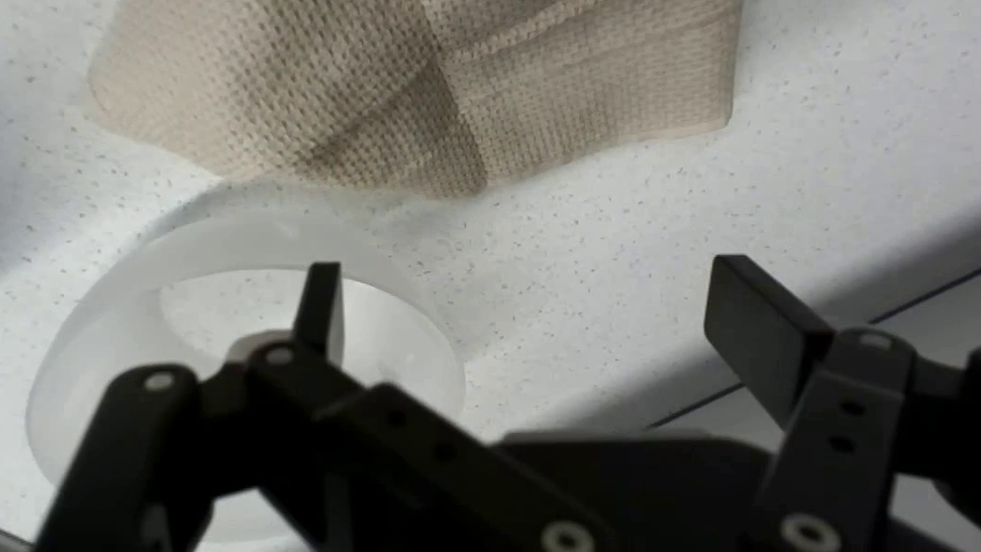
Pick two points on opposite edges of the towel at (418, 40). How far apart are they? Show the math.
Physical size ≈ 29.8 cm
Opposite edges: (101, 40), (738, 40)
Size in the image = 738 − 101 = 637 px
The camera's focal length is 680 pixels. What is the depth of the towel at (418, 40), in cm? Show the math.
Depth = focal length × physical size ÷ size in the image = 680 × 29.8 ÷ 637 = 31.8 cm
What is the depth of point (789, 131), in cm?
39.5
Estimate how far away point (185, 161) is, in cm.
33.0
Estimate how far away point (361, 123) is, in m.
0.32
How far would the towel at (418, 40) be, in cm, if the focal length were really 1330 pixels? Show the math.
Depth = focal length × physical size ÷ size in the image = 1330 × 29.8 ÷ 637 = 62.2 cm
